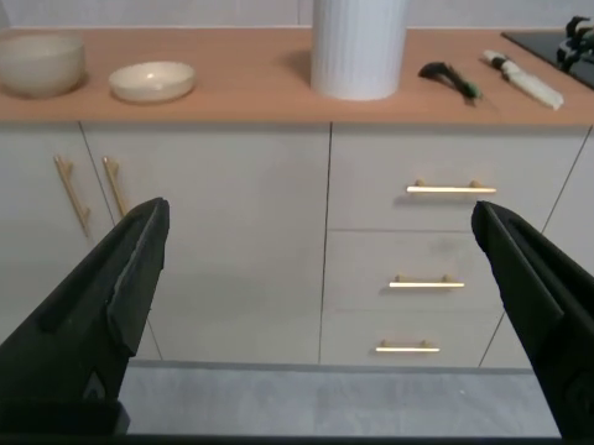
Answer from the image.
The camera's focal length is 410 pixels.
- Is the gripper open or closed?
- It is open
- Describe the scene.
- A kitchen counter with an orange-brown top holds two pale bowls, a large white ribbed cylinder and a few smaller items. Below it are light-coloured cabinets and drawers with gold bar handles above a grey floor. Two dark gripper fingers reach in from the sides of the view.
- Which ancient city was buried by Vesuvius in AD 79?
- Pompeii was buried by the eruption of Mount Vesuvius in AD 79.
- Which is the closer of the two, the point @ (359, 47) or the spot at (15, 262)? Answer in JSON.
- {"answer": "point @ (359, 47)"}
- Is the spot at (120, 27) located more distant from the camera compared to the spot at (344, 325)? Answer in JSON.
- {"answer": true}
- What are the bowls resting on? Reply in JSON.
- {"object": "bowls", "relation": "on", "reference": "countertop"}
